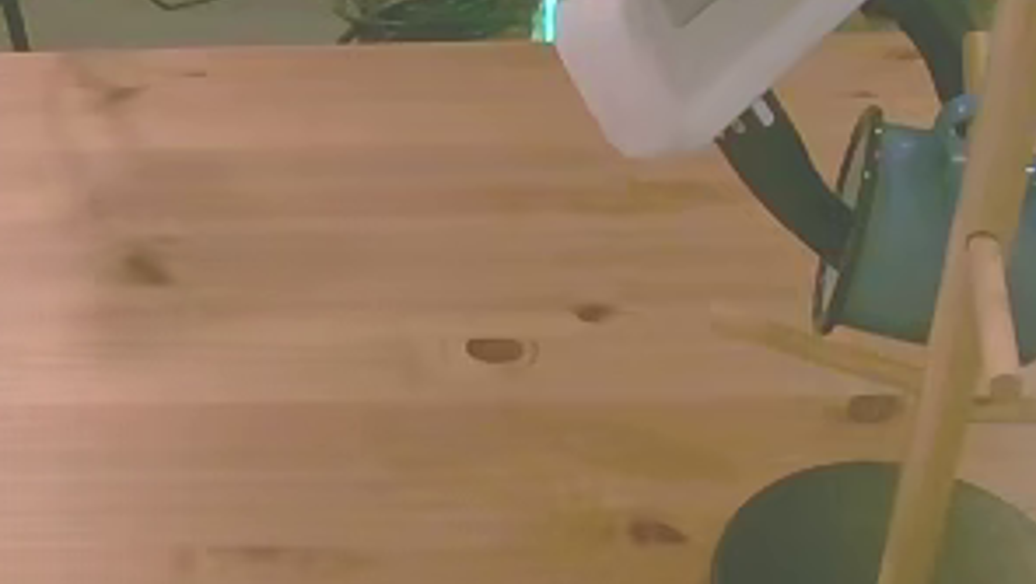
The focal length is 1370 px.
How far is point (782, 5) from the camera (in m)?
0.52
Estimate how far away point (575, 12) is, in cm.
49.3
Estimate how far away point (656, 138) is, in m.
0.49
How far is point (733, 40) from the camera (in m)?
0.51
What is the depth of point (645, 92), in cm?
48.4
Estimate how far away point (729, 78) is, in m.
0.50
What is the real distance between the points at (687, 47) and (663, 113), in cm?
2.9
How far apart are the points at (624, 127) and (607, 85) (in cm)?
1.7
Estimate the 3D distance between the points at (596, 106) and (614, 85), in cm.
1.8
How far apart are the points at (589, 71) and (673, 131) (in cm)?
3.7
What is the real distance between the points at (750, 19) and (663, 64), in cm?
4.5
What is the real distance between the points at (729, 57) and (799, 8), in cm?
4.0
